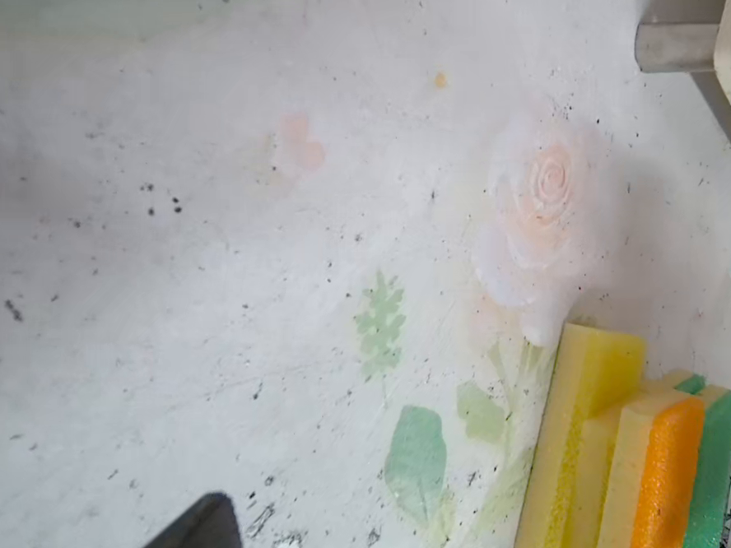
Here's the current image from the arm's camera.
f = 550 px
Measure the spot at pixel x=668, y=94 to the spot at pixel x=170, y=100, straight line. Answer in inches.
11.8in
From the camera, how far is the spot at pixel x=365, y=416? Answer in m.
0.202m
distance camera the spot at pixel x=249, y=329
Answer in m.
0.168m
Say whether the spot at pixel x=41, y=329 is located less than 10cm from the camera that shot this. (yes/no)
no
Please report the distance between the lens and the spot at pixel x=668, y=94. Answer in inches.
12.4in
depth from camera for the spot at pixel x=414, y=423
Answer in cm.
21.9cm
